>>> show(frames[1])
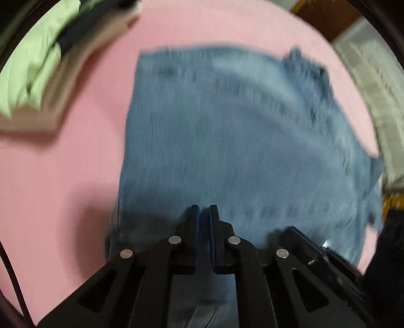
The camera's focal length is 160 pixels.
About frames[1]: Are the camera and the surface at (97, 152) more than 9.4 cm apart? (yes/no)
yes

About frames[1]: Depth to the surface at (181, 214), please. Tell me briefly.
Roughly 12.8 cm from the viewpoint.

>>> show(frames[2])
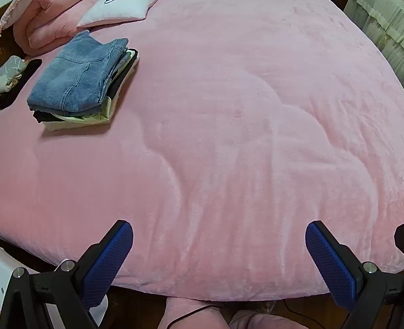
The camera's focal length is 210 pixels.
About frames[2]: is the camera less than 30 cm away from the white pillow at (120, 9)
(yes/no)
no

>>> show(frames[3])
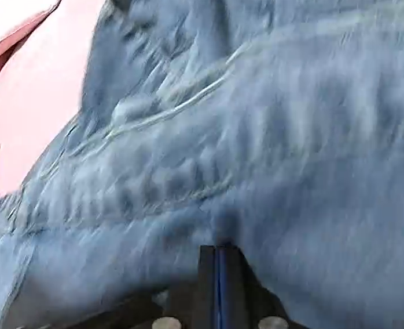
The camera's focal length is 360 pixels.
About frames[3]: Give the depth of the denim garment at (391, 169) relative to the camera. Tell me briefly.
8.1 cm, roughly.

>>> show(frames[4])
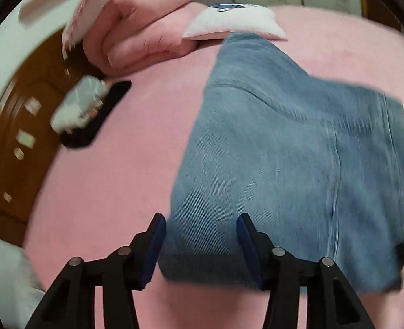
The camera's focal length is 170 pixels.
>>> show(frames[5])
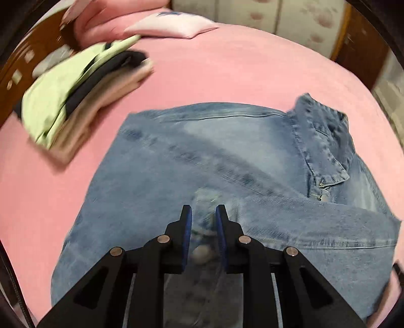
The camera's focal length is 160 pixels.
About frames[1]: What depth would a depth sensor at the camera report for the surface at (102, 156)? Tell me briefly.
Maybe 11.9 cm.

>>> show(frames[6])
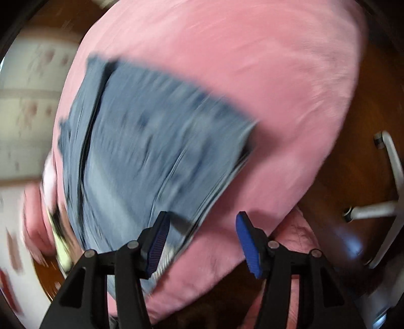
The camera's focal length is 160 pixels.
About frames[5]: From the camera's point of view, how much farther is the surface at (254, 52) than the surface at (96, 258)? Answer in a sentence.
That's about 18.7 cm.

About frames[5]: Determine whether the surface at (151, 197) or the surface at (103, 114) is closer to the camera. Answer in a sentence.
The surface at (151, 197) is closest.

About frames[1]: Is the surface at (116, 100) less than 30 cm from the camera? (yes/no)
yes

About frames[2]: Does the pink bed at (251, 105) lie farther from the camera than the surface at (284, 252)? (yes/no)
yes

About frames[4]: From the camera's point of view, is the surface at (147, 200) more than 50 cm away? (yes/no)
no

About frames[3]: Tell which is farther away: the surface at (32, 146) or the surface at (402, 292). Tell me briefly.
the surface at (32, 146)

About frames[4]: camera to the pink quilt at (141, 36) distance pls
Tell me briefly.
52.2 cm or so.

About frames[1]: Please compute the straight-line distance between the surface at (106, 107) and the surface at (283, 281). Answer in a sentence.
It's about 18.5 cm.

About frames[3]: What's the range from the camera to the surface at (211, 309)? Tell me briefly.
Roughly 8.6 cm from the viewpoint.

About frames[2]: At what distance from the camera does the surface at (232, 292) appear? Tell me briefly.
Estimated at 31.7 cm.

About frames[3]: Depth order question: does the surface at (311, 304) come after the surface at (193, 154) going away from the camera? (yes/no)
no

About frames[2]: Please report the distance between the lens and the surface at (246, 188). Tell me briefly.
About 37.4 cm from the camera.

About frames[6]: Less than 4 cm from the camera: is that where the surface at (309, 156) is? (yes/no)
no

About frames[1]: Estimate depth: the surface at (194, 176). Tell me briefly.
Around 13.7 cm.

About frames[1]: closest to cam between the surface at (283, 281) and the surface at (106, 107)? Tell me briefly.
The surface at (283, 281).

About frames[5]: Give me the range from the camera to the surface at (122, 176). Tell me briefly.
16.5 cm, roughly.

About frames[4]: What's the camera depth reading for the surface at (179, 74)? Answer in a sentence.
It's 51.8 cm away.

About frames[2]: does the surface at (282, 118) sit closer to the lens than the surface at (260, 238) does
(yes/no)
no

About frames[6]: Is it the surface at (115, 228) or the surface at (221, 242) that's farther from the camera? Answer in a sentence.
I think the surface at (115, 228).

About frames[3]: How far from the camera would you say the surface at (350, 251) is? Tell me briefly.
About 8.4 cm.

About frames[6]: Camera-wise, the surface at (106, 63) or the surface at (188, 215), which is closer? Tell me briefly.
Going with the surface at (188, 215).

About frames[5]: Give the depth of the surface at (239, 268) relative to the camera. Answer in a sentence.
The camera is 6.6 cm from the surface at (239, 268).

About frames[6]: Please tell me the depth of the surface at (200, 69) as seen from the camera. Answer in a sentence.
The camera is 10.1 cm from the surface at (200, 69).

